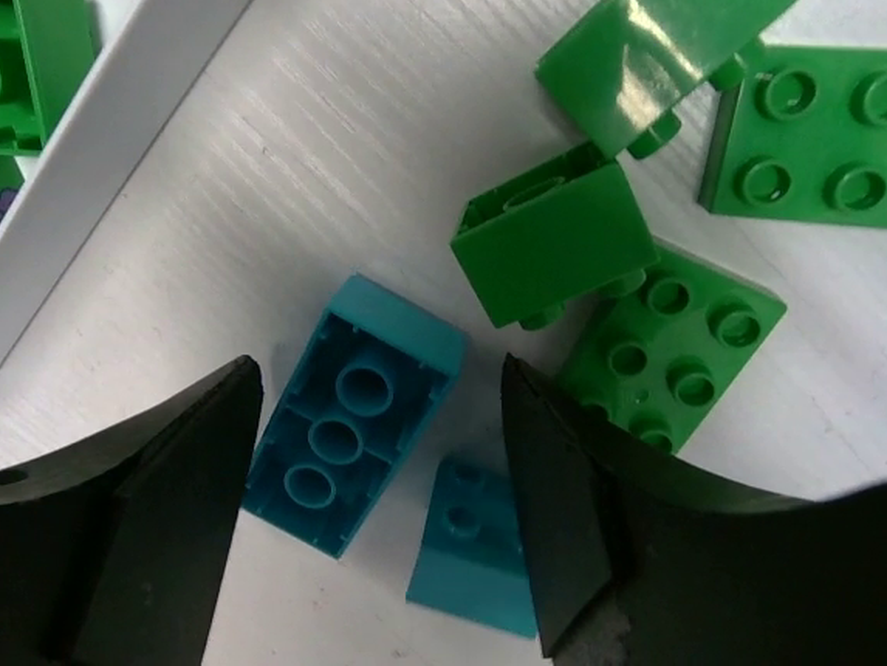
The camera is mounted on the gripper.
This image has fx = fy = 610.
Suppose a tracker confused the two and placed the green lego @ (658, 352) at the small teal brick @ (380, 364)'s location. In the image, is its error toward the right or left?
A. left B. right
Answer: A. left
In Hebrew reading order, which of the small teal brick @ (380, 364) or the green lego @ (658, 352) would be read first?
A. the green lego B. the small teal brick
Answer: A. the green lego
